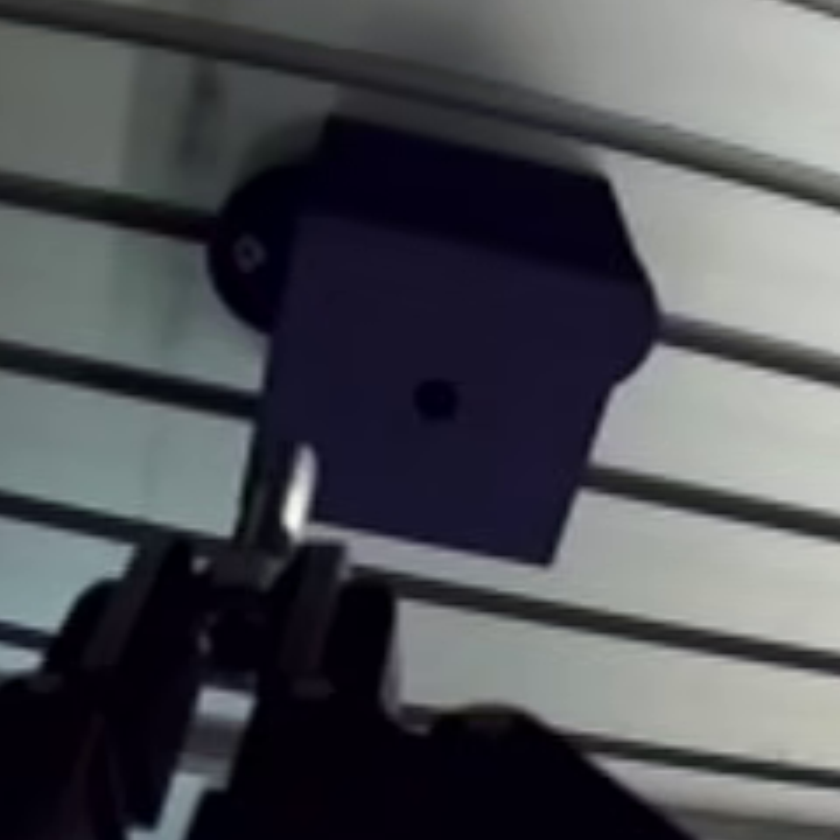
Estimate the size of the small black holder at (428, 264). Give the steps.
Actual size ≈ 9.5 cm
Edges: (379, 530), (466, 148)
Size in the image = sqrt((466 - 379)^2 + (530 - 148)^2) = 392 px
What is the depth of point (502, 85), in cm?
33.1
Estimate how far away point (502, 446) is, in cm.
30.0
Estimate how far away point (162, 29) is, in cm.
32.1
